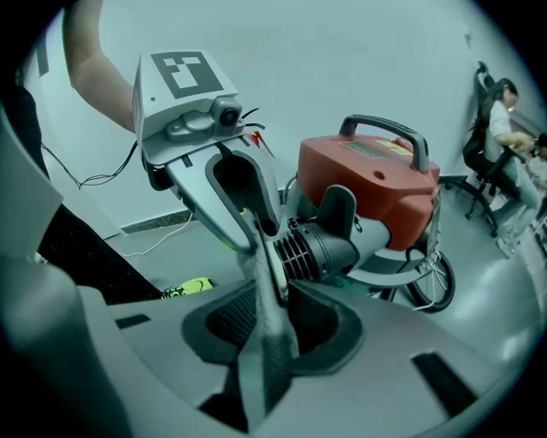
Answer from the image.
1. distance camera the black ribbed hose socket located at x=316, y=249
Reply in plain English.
It's about 104 mm away.
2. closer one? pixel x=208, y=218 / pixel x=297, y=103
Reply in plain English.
The nearer one is pixel x=208, y=218.
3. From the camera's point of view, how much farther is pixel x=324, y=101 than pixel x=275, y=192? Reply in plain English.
243 mm farther.
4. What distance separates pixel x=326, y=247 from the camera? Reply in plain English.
Pixel x=326, y=247 sits about 104 mm away.
